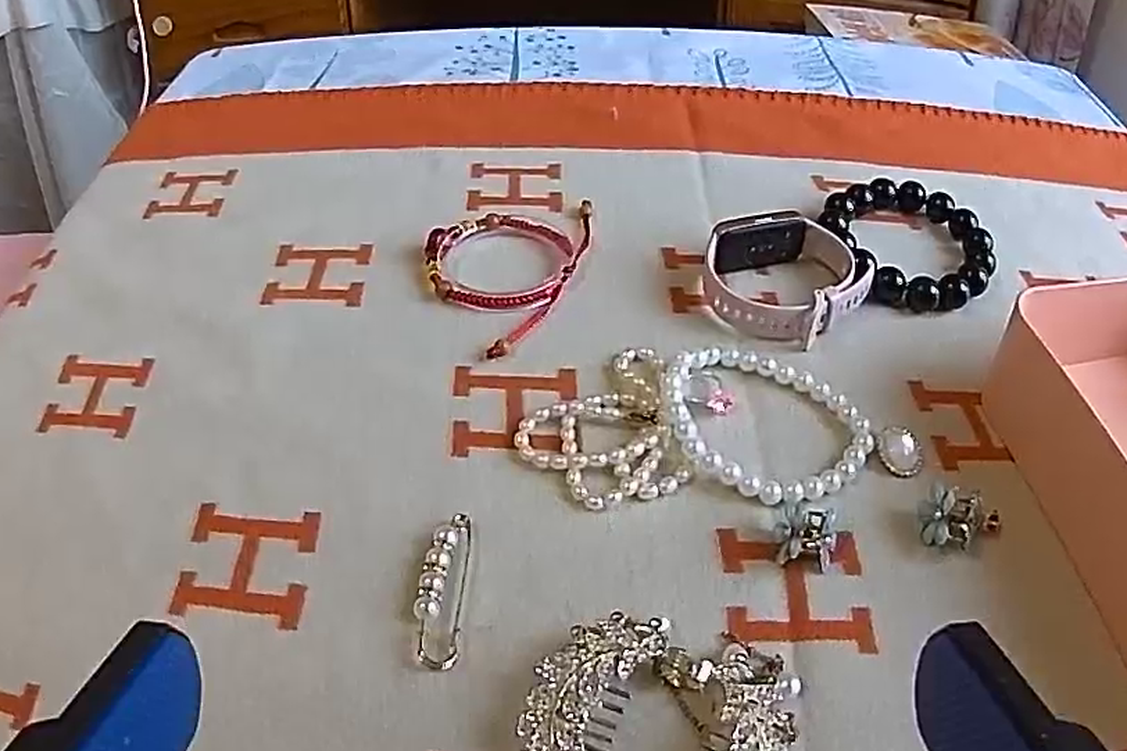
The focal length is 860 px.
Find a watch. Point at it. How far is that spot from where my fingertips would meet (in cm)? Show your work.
Where the fingertips would meet: pixel (548, 613), depth ≈ 13.1 cm
Watch: pixel (759, 240), depth ≈ 34.8 cm
Forward = object depth - fingertip depth = 34.8 - 13.1 = 21.7 cm
Right of the fingertips ≈ 8.8 cm
Down from the fingertips ≈ -9.8 cm
Distance = √(forward² + right² + down²) = √(21.7² + 8.8² + (-9.8)²) = 25.4 cm
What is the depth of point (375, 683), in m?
0.231
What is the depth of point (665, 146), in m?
0.433
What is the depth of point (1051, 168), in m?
0.427
